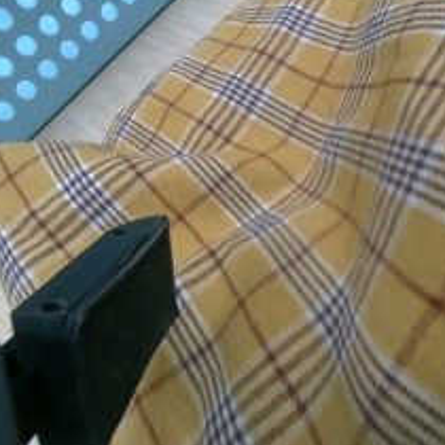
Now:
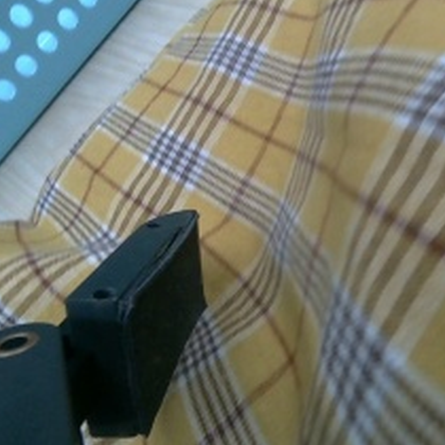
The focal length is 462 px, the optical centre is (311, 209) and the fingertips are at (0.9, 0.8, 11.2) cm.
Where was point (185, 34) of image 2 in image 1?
[246, 6]
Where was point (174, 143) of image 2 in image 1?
[242, 83]
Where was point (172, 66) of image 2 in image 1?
[237, 29]
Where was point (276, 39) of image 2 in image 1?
[330, 8]
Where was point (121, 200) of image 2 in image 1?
[195, 125]
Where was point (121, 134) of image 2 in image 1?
[193, 78]
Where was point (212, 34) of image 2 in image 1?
[274, 4]
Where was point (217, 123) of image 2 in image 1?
[278, 70]
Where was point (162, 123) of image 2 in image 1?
[230, 69]
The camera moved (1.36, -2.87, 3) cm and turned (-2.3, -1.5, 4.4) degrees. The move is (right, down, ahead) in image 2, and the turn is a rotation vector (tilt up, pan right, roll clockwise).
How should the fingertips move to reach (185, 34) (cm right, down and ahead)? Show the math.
Same point in image 1: (246, 6)
Lens distortion: small
Corrected for the turn = (246, 6) rotated by (2.3, 1.5, -4.4) degrees = (241, -10)
Parallax in x = 241 − 185 = 56 px
Pixels from centre = 241 − 311 = -70 px
Depth = (focal length × move right − pixels from centre × move ahead) ÷ parallax = (462 × 1.36 − (-70) × 3) ÷ 56 = (628.32 − (-210)) ÷ 56 = 838.32 ÷ 56 = 15.0 cm
Right of the camera = (x − centre x) × depth ÷ focal length = (185 − 311) × 15.0 ÷ 462 = -4.1 cm
Down from the camera = (y − centre y) × depth ÷ focal length = (34 − 209) × 15.0 ÷ 462 = -5.7 cm
Offset = (right, down, depth) − fingertips = (-4.1, -5.7, 15.0) − (0.9, 0.8, 11.2) = (-5.0, -6.5, 3.8) cm
Between the fingers? no
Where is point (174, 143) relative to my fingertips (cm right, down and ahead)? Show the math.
Same point in image 1: (242, 83)
Lens distortion: small
Corrected for the turn = (242, 83) rotated by (2.3, 1.5, -4.4) degrees = (243, 69)
Parallax in y = 69 − 143 = -74 px
Pixels from centre = 69 − 209 = -140 px
Depth = (focal length × move down − pixels from centre × move ahead) ÷ parallax = (462 × (-2.87) − (-140) × 3) ÷ (-74) = (-1325.94 − (-420)) ÷ (-74) = -905.94 ÷ (-74) = 12.2 cm
Right of the camera = (x − centre x) × depth ÷ focal length = (174 − 311) × 12.2 ÷ 462 = -3.6 cm
Down from the camera = (y − centre y) × depth ÷ focal length = (143 − 209) × 12.2 ÷ 462 = -1.7 cm
Offset = (right, down, depth) − fingertips = (-3.6, -1.7, 12.2) − (0.9, 0.8, 11.2) = (-4.5, -2.5, 1.0) cm
Between the fingers? no
